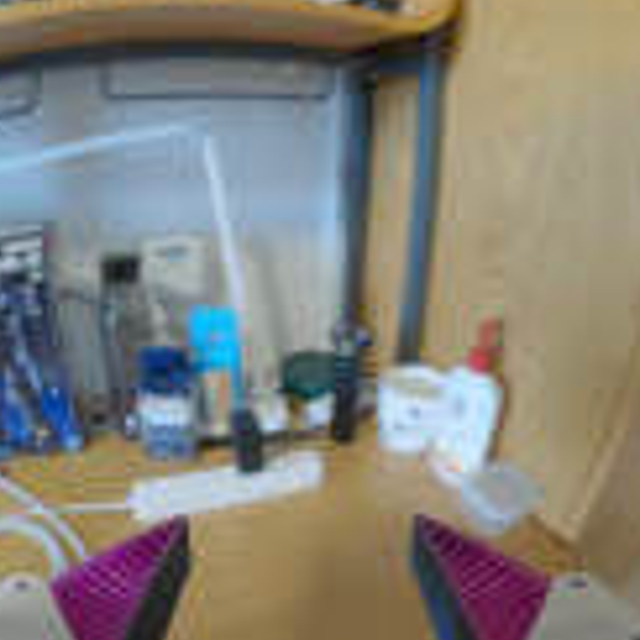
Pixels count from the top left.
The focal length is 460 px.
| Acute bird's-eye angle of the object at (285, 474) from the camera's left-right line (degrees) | 23 |
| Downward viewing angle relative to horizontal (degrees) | 21 |
